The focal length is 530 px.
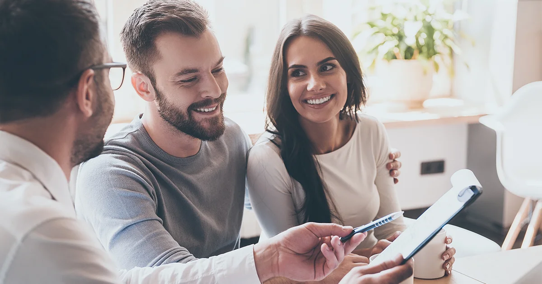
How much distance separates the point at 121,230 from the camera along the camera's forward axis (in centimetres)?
119

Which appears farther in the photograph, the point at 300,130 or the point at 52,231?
the point at 300,130

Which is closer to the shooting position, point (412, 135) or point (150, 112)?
point (150, 112)

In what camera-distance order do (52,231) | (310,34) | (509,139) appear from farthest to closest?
(509,139)
(310,34)
(52,231)

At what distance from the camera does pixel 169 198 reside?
1358 millimetres

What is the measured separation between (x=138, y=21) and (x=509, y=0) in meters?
2.40

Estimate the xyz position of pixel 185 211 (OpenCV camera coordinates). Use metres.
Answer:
(-0.23, 0.18, 1.39)

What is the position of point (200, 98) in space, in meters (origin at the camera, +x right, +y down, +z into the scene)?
(-0.19, -0.12, 1.41)

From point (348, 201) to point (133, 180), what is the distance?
74 centimetres

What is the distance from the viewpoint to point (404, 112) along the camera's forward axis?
3.10 meters

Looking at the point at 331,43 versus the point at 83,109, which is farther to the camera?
the point at 331,43

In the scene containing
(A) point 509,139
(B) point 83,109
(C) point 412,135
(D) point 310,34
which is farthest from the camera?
(C) point 412,135

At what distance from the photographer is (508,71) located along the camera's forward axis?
3076 mm

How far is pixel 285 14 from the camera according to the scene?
10.3 feet

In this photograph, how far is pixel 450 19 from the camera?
3.17 m

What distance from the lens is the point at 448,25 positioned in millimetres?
3248

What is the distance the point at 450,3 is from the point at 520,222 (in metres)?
1.45

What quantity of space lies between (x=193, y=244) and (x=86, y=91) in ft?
2.22

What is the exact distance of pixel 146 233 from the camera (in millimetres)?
1188

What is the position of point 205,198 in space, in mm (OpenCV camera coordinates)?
(-180, 156, 1447)

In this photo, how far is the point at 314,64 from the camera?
1.66 metres

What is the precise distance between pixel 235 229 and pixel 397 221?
54 centimetres

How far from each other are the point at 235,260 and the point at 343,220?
655 millimetres
